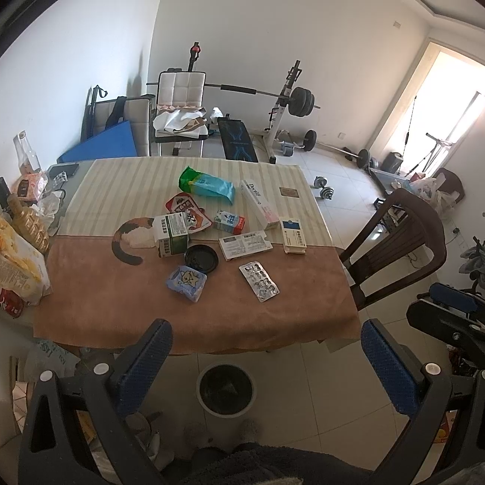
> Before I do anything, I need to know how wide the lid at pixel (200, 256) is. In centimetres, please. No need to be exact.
about 9 centimetres
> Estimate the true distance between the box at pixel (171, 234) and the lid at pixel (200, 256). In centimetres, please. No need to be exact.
about 11 centimetres
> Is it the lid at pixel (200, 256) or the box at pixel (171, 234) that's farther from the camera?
the lid
